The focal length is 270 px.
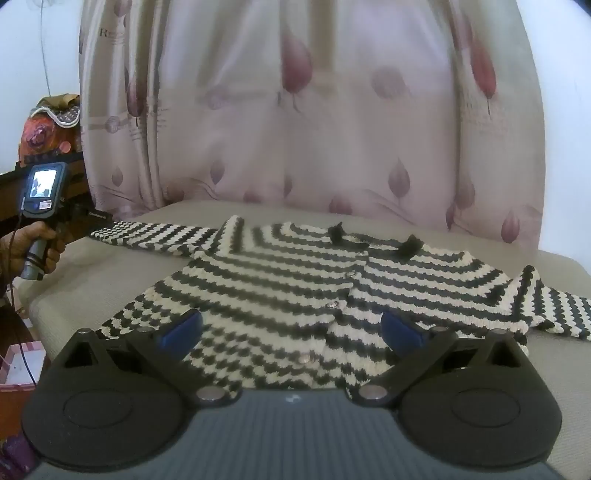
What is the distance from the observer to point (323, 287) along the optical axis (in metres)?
0.336

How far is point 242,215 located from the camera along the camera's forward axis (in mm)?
657

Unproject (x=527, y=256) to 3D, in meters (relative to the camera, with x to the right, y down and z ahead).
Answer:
(0.507, 0.017, 0.434)

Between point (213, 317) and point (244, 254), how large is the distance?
162 millimetres

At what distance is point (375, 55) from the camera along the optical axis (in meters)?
0.488

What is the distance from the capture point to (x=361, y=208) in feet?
2.115

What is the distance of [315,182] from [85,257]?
0.544 m

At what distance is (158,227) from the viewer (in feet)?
1.841

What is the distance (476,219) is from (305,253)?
40.7cm

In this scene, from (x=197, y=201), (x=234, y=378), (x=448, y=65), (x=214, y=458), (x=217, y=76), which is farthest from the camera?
(x=197, y=201)

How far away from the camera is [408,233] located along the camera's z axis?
536 mm

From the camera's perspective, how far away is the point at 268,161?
0.700m

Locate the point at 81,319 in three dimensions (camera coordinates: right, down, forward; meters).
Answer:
(-0.263, 0.088, 0.258)

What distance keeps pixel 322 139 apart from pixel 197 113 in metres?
0.394

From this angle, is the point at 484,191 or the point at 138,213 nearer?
the point at 484,191

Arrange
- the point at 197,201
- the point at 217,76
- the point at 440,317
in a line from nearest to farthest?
the point at 440,317
the point at 217,76
the point at 197,201

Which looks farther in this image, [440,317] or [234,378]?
[440,317]

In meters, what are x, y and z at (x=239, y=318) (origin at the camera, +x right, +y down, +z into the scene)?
(-0.057, 0.075, 0.282)

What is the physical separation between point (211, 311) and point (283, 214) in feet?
1.308

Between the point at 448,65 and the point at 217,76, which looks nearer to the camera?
the point at 448,65

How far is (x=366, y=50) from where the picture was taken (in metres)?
0.487

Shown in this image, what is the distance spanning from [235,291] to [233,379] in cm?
13.6

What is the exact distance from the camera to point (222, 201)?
789mm
